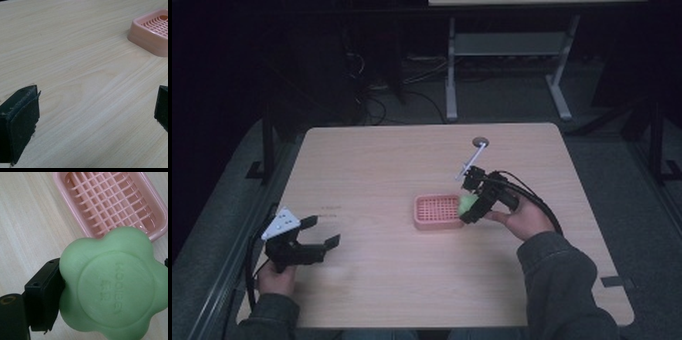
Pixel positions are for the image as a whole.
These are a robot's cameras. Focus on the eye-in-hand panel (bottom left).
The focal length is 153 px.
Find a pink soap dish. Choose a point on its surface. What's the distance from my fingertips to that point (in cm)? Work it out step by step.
Where the fingertips would meet: at (111, 264), depth ≈ 11.2 cm
Pink soap dish: at (112, 201), depth ≈ 17.0 cm
Forward = object depth − fingertip depth = 17.0 − 11.2 = 5.8 cm
Right of the fingertips ≈ 0.6 cm
Down from the fingertips ≈ -6.7 cm
Straight-line distance = √(forward² + right² + down²) = √(5.8² + 0.6² + (-6.7)²) = 8.9 cm
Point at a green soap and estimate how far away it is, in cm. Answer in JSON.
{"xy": [115, 285], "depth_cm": 6.6}
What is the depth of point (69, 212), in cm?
18.5
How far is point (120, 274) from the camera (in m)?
0.065
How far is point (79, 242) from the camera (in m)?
0.072
